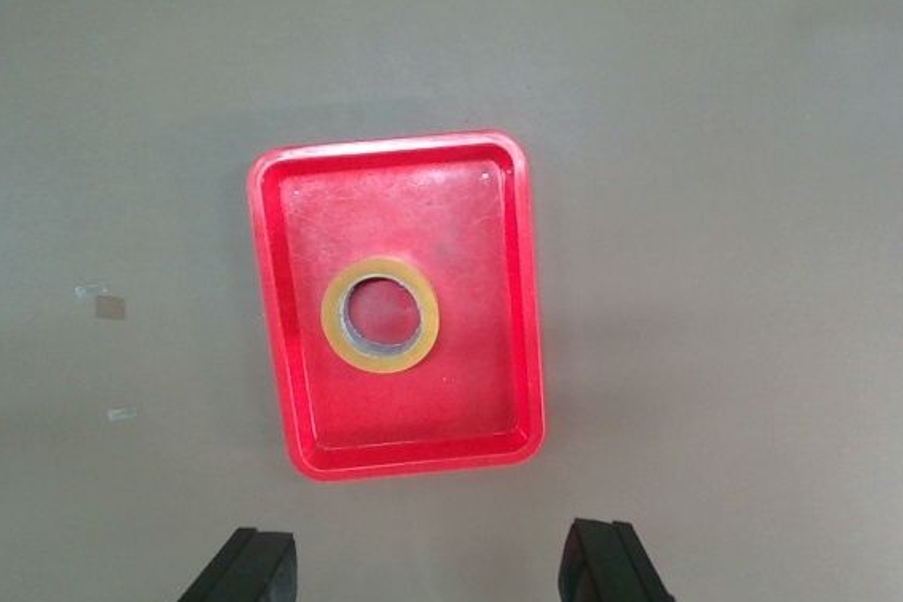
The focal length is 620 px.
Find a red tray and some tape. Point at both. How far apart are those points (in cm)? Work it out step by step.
Red tray: at (389, 236), depth ≈ 61.6 cm
Tape: at (370, 355), depth ≈ 59.9 cm
Gap across the image ≈ 12.0 cm
Depth gap = 61.6 - 59.9 = 1.7 cm
Total distance = √(gap across the image² + depth gap²) = √(12.0² + 1.7²) = 12.1 cm
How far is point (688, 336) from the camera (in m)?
0.648
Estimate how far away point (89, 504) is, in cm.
66.3
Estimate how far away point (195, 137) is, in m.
0.590
